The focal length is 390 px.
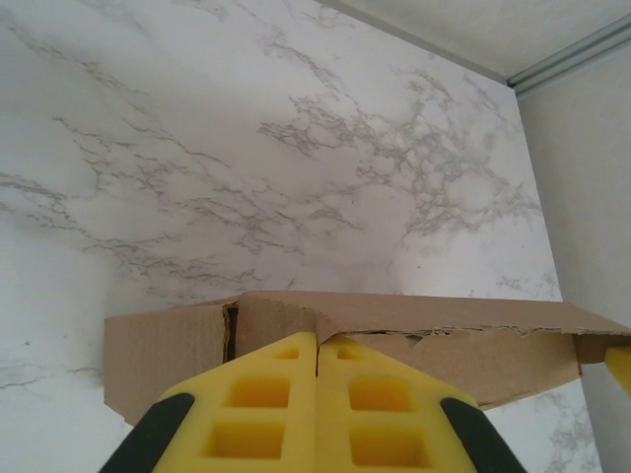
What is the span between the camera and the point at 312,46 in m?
0.409

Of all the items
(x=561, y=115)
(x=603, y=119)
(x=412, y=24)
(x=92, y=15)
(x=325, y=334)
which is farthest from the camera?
(x=561, y=115)

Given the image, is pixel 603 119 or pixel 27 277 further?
pixel 603 119

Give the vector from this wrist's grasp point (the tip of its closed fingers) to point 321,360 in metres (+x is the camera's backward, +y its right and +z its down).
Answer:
(0.018, 0.001, -0.005)

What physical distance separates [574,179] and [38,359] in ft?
2.566

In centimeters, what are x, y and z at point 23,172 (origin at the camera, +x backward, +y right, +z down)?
(-23.4, -17.8, -3.8)

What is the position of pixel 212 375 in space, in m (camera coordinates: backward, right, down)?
(-0.070, -0.019, 0.026)

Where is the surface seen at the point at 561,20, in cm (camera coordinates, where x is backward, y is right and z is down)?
(-58.1, 37.6, -32.7)

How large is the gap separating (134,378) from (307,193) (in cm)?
21.9

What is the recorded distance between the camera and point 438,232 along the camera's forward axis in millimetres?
475

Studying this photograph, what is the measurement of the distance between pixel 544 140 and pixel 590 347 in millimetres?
559

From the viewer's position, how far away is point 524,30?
1.939 ft

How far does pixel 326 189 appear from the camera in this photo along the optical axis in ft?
1.247

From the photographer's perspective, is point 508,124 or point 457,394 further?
point 508,124

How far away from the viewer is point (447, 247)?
0.479 metres

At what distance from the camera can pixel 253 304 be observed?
0.135 metres

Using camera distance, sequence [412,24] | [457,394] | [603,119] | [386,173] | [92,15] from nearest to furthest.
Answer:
[457,394] → [92,15] → [386,173] → [412,24] → [603,119]

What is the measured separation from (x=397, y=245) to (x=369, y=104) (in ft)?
0.545

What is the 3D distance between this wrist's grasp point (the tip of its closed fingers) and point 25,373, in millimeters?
209

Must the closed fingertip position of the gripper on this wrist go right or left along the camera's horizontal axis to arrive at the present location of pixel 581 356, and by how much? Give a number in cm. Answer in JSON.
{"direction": "right", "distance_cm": 19.2}

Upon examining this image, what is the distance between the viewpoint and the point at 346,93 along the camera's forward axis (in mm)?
427

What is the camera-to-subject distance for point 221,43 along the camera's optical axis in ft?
1.118

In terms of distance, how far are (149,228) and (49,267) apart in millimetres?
64

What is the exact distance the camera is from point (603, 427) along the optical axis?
64.0cm

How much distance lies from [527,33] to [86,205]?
67.0 centimetres

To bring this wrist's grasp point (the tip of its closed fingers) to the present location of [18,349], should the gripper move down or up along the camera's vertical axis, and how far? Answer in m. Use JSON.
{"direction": "down", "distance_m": 0.035}

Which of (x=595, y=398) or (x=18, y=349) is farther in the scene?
(x=595, y=398)
